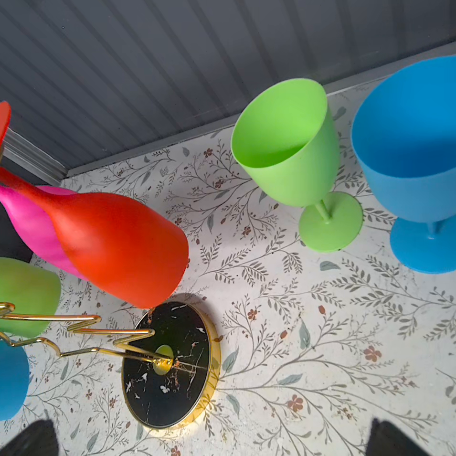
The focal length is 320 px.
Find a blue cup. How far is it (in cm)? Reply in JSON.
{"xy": [431, 121], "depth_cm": 23.4}
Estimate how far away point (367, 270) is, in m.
0.342
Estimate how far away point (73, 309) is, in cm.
61.5
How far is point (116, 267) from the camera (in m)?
0.245
